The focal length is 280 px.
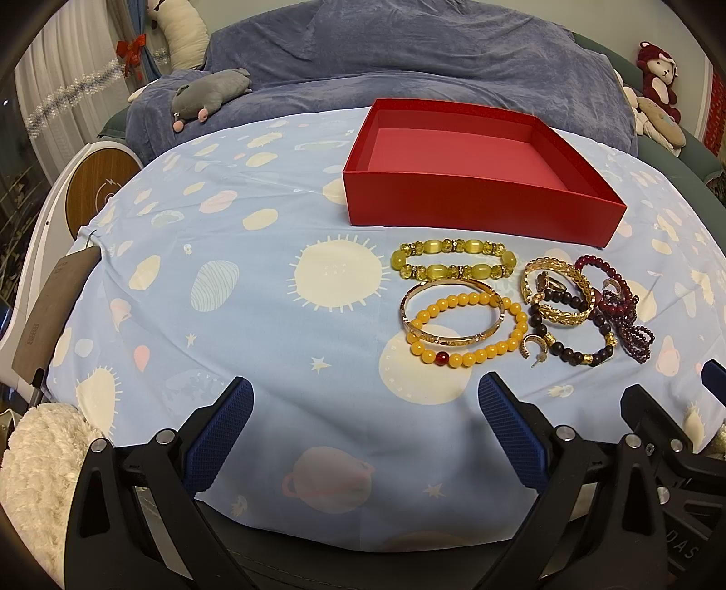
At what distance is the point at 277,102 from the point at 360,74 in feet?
1.422

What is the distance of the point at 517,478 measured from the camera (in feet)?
0.320

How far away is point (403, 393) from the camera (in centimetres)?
13.6

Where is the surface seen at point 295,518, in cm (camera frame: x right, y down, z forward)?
(-3.1, 10.1, 9.4)

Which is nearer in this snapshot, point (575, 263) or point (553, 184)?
point (575, 263)

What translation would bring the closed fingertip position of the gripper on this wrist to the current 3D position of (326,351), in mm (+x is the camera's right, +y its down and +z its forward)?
(-20, -3, 24)

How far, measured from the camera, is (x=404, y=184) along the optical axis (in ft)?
0.599

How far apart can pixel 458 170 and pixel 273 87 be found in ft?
4.331

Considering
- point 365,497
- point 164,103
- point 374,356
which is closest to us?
point 365,497

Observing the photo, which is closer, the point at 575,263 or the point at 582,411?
the point at 582,411

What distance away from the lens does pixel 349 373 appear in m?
0.145

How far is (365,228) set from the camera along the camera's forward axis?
0.217 m

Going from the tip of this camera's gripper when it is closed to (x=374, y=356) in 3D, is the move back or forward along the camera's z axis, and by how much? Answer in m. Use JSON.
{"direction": "forward", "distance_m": 0.020}

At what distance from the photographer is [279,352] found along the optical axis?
0.155 m

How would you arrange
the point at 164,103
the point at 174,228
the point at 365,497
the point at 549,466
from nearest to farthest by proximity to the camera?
the point at 549,466 < the point at 365,497 < the point at 174,228 < the point at 164,103

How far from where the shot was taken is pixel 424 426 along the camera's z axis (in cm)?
12.3

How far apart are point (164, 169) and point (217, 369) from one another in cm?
48.4

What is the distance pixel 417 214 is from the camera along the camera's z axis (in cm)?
20.2

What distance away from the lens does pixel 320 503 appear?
99 millimetres

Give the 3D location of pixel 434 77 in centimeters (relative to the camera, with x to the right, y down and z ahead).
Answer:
(27.5, -83.9, 81.0)

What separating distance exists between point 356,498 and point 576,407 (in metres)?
0.126

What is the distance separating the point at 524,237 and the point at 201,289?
0.262 m

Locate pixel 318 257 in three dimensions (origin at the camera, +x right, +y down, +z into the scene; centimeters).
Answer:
(-3.3, -2.8, 20.1)

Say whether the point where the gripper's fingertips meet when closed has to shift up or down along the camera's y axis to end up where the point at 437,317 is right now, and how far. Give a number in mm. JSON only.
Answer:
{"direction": "up", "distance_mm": 21}

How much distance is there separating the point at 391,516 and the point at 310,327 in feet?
0.375

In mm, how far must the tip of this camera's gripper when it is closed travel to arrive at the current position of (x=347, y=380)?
18
